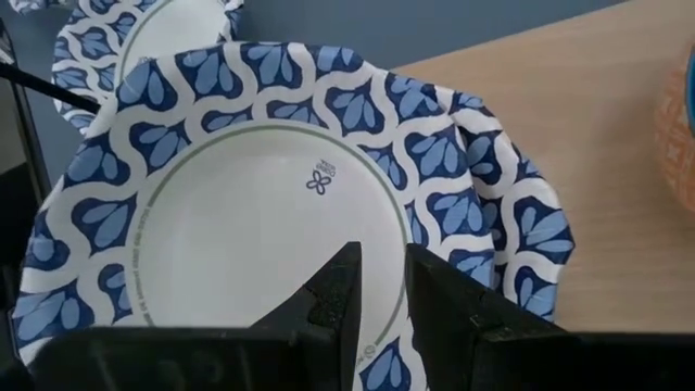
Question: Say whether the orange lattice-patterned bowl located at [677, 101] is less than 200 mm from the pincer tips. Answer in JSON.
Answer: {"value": true}

